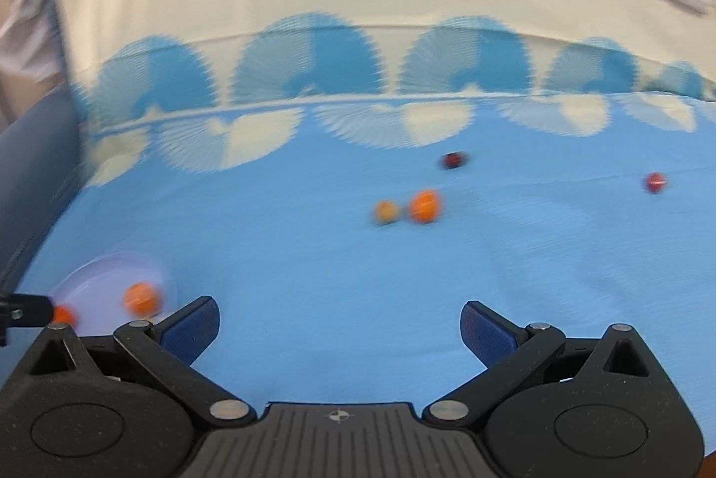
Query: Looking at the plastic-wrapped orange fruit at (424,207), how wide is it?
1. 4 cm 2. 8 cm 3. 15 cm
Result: 1
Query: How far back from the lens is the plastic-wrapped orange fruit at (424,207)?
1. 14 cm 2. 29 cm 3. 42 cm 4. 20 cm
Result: 3
